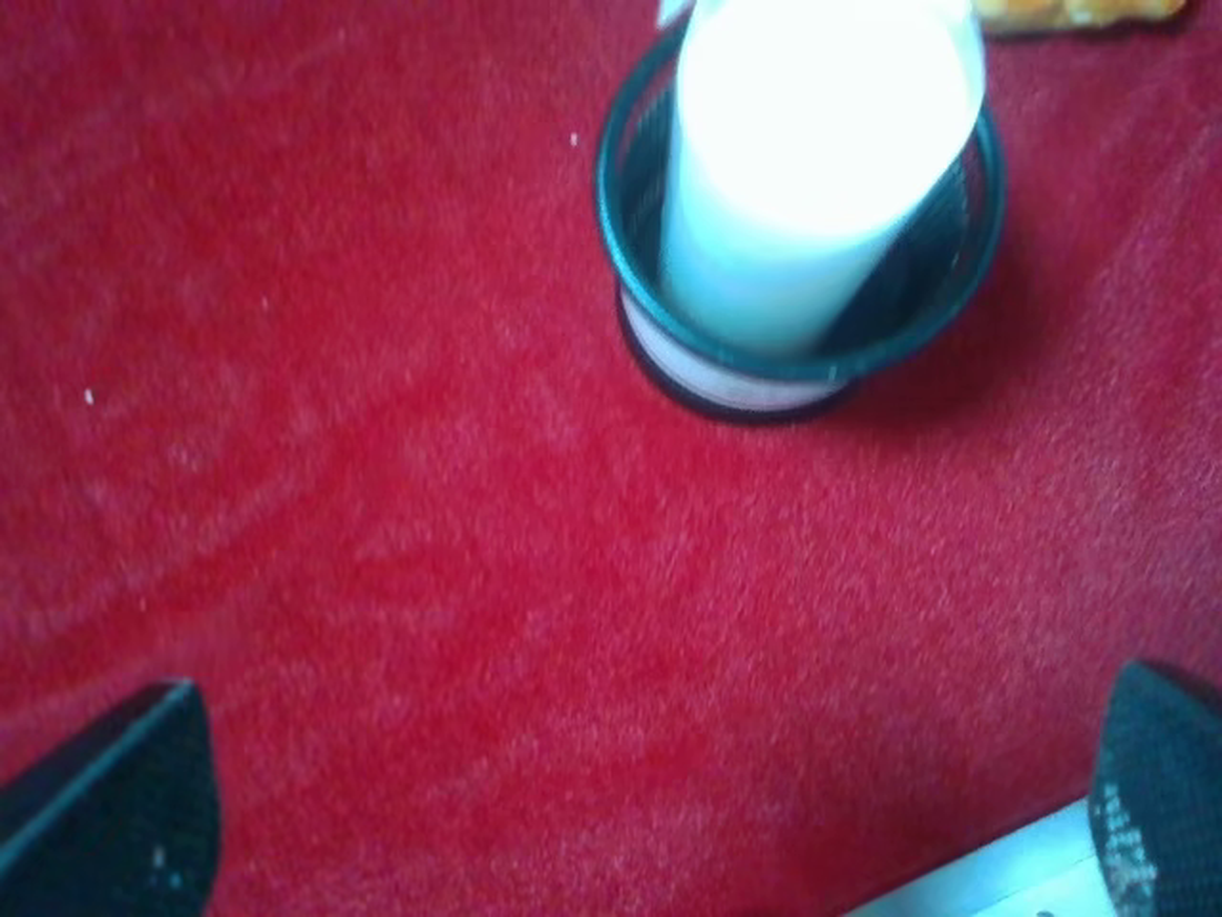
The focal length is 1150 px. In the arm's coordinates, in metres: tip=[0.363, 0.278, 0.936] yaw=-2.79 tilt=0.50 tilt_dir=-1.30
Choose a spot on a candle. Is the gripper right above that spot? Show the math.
Candle: pixel (825, 113)
Where the gripper would land: (600, 636)
Gap right in the image: about 0.034 m
Gap up in the image: about 0.094 m
Image right, in the arm's axes = (cos(yaw), sin(yaw)) = (cos(-2.79), sin(-2.79)) = (-0.939, -0.344)
Image up, in the arm's axes = (-sin(yaw), cos(yaw)) = (0.344, -0.939)
Move = gap right * image right + gap up * image up = 0.034 * (-0.939, -0.344) + 0.094 * (0.344, -0.939) = (0.000, -0.100) m
Target = tip + move = (0.363, 0.278) + (0.000, -0.100) = (0.363, 0.178) m
Distance to move = sqrt(0.000^2 + (-0.100)^2) = 0.100 m
Lined up (within 0.02 m)? 0.100 >= 0.02, so no
